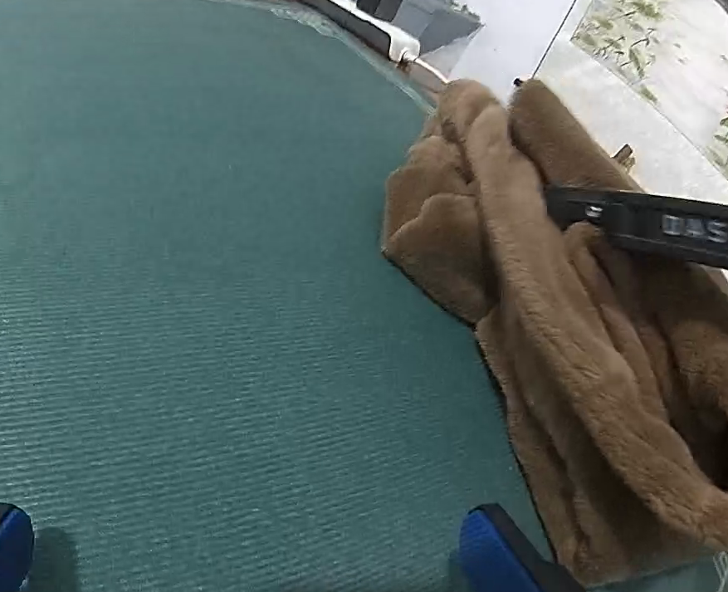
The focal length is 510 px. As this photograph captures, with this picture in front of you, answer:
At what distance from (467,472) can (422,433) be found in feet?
0.085

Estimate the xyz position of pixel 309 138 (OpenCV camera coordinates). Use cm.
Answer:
(-3.5, -11.1, 34.8)

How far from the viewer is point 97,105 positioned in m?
0.273

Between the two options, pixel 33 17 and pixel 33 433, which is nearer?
pixel 33 433

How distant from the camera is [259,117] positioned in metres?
0.340

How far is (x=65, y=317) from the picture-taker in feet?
0.544

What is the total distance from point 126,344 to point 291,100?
276 millimetres

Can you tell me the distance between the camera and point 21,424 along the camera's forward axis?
0.429 ft

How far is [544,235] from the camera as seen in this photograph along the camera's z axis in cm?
20.3

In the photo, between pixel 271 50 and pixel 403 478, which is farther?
pixel 271 50

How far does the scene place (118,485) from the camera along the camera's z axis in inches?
5.32

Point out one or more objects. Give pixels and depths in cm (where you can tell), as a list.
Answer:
- brown fleece garment (588, 359)
- green mat (7, 210): 18.6 cm

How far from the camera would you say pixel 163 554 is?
12.8 centimetres

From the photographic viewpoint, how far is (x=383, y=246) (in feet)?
0.912

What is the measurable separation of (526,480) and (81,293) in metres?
0.207

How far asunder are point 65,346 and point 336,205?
0.181 metres

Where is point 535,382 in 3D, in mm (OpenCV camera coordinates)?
(72, 33, 202)

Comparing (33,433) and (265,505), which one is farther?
(265,505)
